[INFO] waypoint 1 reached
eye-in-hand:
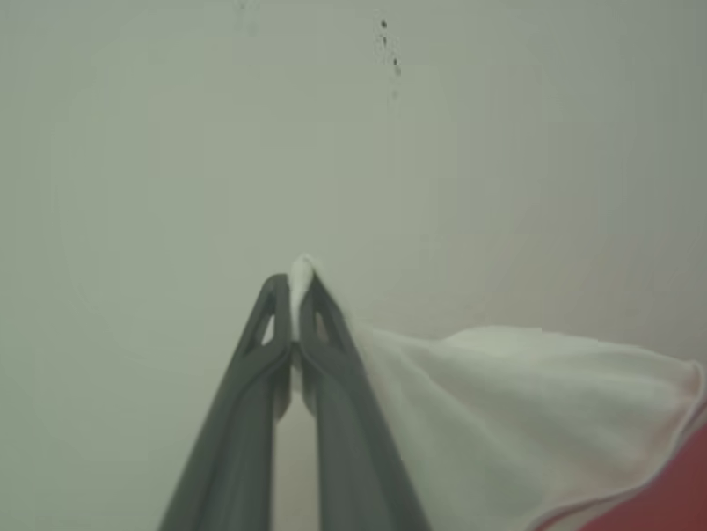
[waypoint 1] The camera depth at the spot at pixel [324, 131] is 10.9 in.
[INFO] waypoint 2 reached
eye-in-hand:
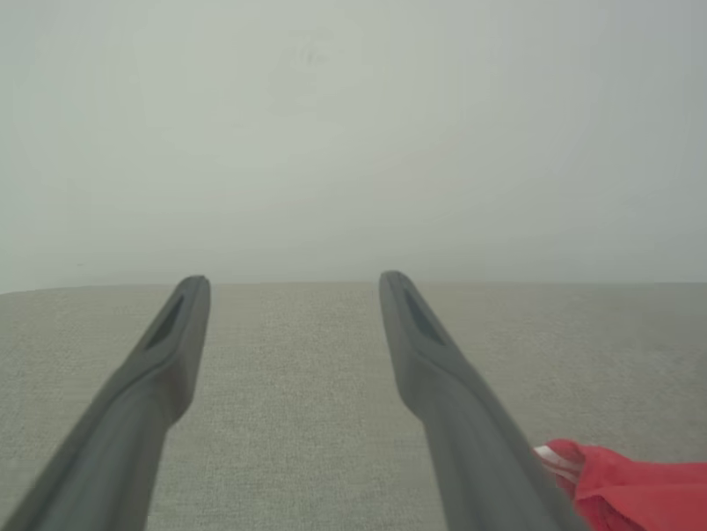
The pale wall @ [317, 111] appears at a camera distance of 24.2 in.
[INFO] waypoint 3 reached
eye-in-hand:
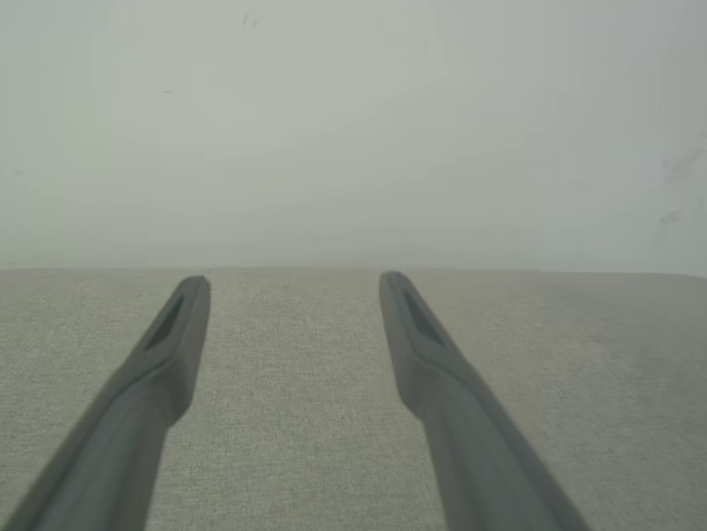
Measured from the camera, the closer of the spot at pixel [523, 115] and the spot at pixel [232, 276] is the spot at pixel [232, 276].
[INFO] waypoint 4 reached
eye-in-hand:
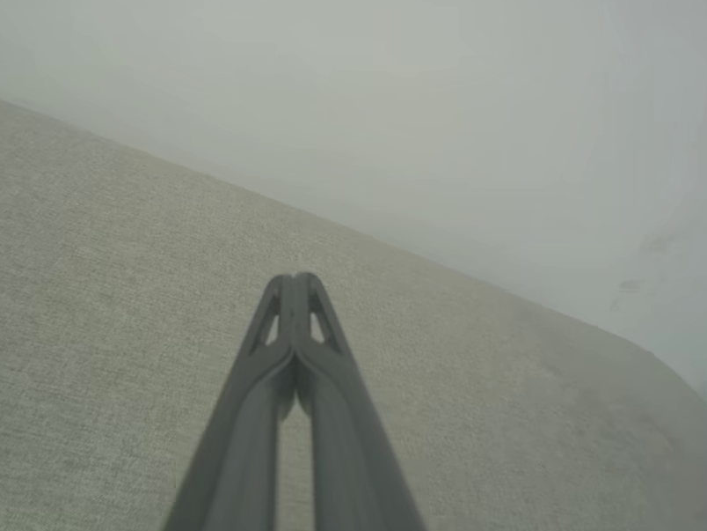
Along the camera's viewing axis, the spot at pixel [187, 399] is 8.4 in out.
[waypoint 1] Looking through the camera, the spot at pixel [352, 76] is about 11.8 in away.
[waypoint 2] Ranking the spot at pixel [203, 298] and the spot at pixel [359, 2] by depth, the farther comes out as the spot at pixel [359, 2].
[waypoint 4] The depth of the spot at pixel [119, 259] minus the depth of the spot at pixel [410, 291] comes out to -6.1 in.
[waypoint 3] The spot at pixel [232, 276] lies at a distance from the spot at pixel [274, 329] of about 4.6 in.
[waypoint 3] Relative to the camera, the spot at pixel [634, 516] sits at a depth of 9.9 in.
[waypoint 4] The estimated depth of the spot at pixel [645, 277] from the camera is 33.6 in.
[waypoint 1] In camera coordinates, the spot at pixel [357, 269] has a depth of 11.1 in.
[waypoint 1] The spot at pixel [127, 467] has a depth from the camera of 10.6 in.
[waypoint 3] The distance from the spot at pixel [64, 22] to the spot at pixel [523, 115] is 25.1 in.
